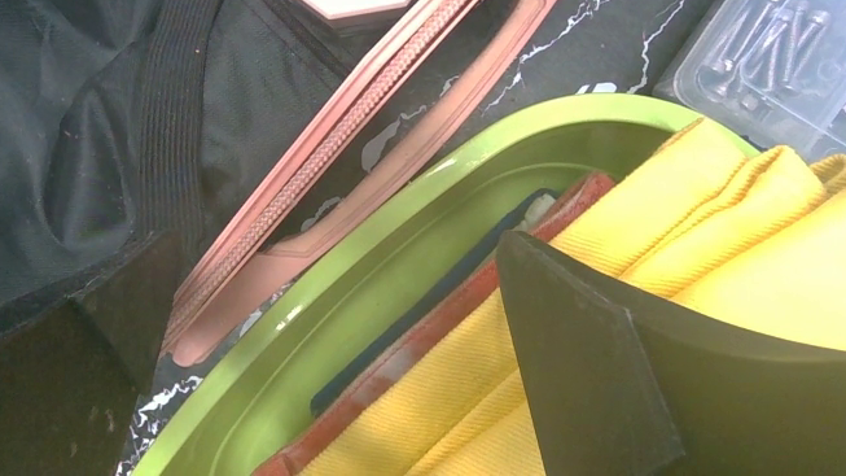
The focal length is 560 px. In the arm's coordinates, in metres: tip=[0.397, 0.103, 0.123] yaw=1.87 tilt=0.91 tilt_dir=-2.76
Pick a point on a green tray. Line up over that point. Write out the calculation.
Green tray: pixel (575, 135)
Spot straight below the gripper: (348, 233)
Error right in the image ≈ 0.075 m
Error up in the image ≈ 0.030 m
Image right, in the arm's axes = (cos(yaw), sin(yaw)) = (cos(1.87), sin(1.87)) = (-0.295, 0.956)
Image up, in the arm's axes = (-sin(yaw), cos(yaw)) = (-0.956, -0.295)
Move = error right * image right + error up * image up = 0.075 * (-0.295, 0.956) + 0.030 * (-0.956, -0.295) = (-0.051, 0.063) m
New position = tip + move = (0.397, 0.103) + (-0.051, 0.063) = (0.346, 0.166) m
Distance to move = sqrt((-0.051)^2 + 0.063^2) = 0.081 m
Lined up before the move (within 0.02 m)? 0.081 >= 0.02, so no
